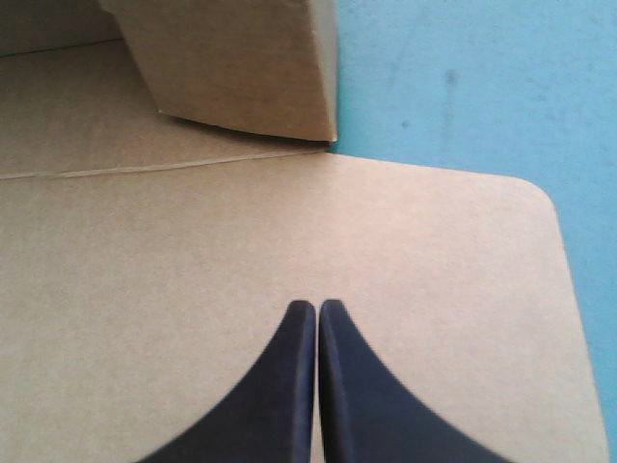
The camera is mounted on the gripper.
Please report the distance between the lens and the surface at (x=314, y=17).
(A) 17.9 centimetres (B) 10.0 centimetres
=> (A)
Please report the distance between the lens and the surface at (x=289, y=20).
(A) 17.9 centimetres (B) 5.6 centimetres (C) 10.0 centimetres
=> (A)
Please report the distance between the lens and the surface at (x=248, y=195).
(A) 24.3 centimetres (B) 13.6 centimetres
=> (A)
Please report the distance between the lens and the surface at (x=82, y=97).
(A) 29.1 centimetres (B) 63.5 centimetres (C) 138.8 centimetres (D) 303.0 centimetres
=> (A)
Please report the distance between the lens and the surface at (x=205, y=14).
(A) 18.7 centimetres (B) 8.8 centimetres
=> (A)
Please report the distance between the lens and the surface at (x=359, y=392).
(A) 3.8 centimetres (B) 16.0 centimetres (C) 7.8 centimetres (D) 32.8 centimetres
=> (C)
